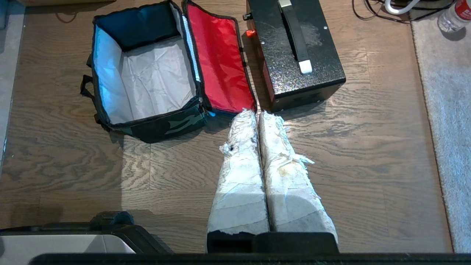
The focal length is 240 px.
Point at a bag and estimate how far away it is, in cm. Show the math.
Pixel: (169, 78)
Opposite edges: (80, 89), (242, 51)
Apparent size = sqrt((242 - 80)^2 + (89 - 51)^2) = 166 px
Actual size ≈ 47.1 cm
Depth = focal length * actual size / apparent size = 240 * 47.1 / 166 = 68.1 cm
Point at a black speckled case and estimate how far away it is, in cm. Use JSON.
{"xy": [296, 89], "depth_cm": 49.3}
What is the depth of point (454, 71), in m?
0.622
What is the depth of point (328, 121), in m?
0.614
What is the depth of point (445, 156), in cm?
59.2
